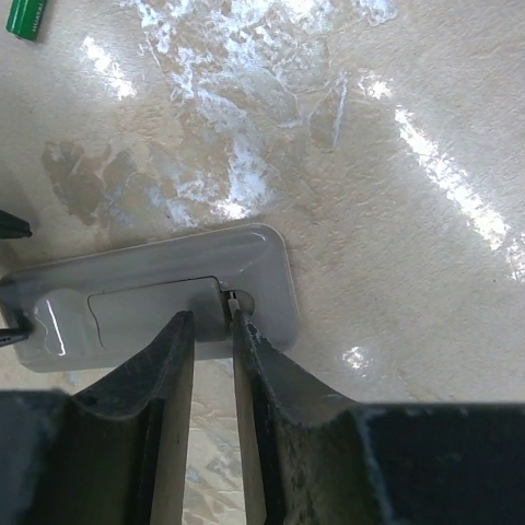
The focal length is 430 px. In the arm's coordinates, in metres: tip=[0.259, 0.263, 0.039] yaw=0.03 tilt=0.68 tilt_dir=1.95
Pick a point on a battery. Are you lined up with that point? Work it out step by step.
Battery: at (21, 22)
Spot straight below the gripper: (218, 311)
Offset right in the image ≈ -0.079 m
Offset up in the image ≈ 0.105 m
Image right, in the arm's axes = (cos(yaw), sin(yaw)) = (cos(0.03), sin(0.03)) = (1.000, 0.030)
Image up, in the arm's axes = (-sin(yaw), cos(yaw)) = (-0.030, 1.000)
Move = offset right × image right + offset up × image up = -0.079 × (1.000, 0.030) + 0.105 × (-0.030, 1.000) = (-0.082, 0.103) m
New position = tip + move = (0.259, 0.263) + (-0.082, 0.103) = (0.177, 0.366) m
Distance to move = √((-0.082)² + 0.103²) = 0.132 m
Lined up (within 0.02 m)? 0.132 ≥ 0.02, so no
